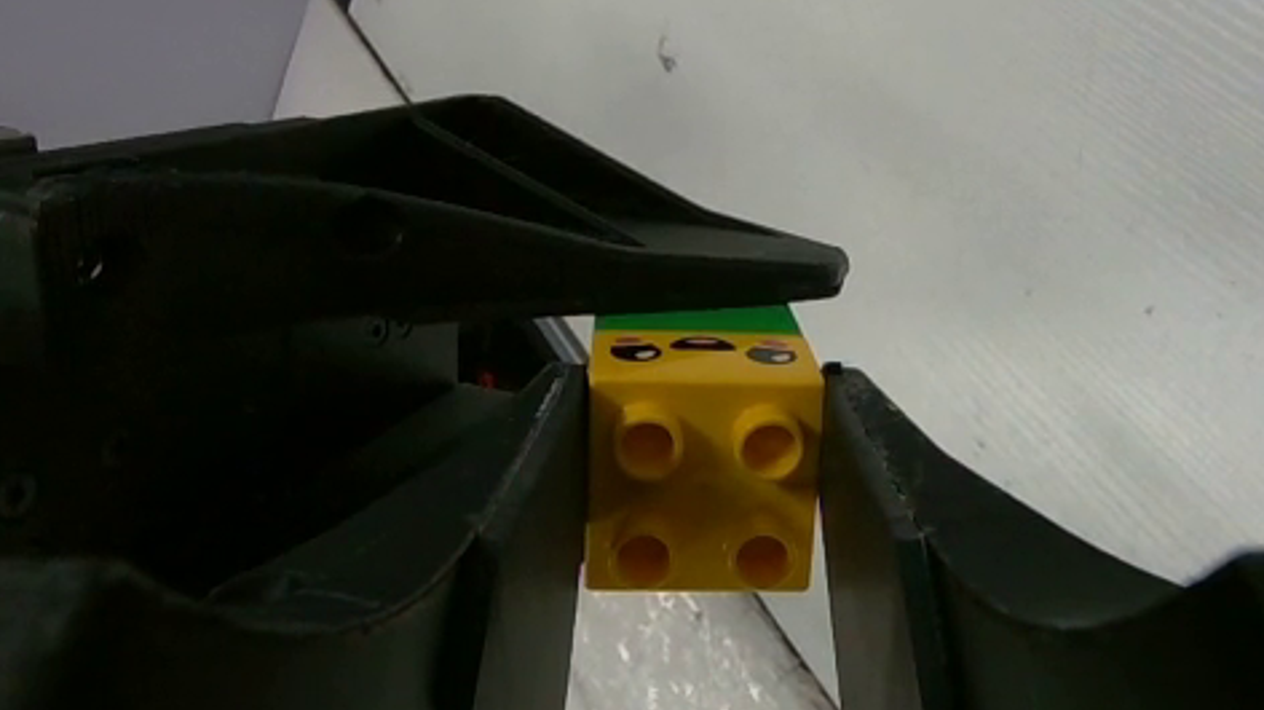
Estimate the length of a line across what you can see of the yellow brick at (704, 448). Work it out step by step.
True size ≈ 4.2 cm
Endpoints: (701, 591), (708, 313)
Size in the image = √((708 − 701)² + (591 − 313)²) = 278 px
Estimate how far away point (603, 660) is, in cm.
49.1
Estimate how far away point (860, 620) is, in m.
0.103
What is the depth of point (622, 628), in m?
0.482
